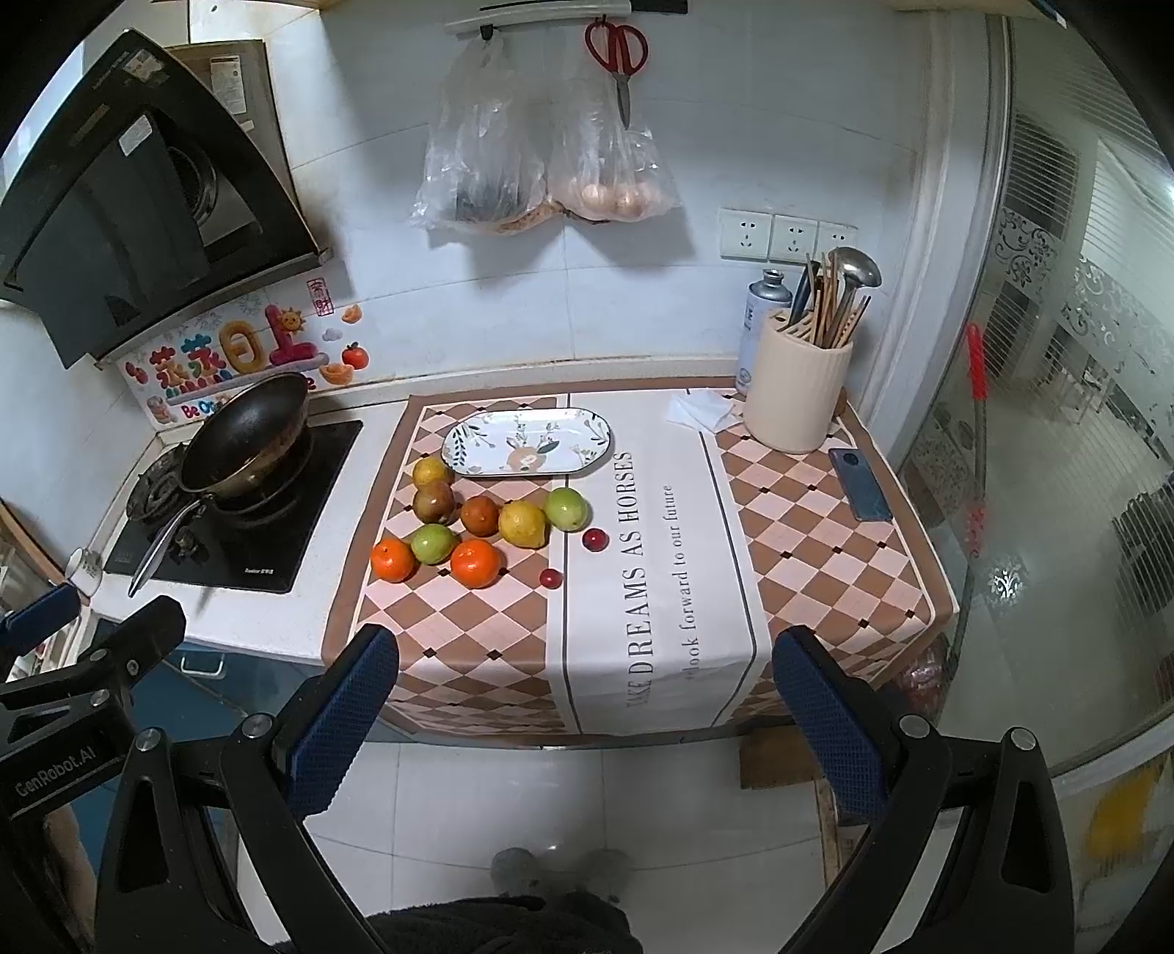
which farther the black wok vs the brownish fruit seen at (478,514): black wok
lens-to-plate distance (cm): 75
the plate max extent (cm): 28
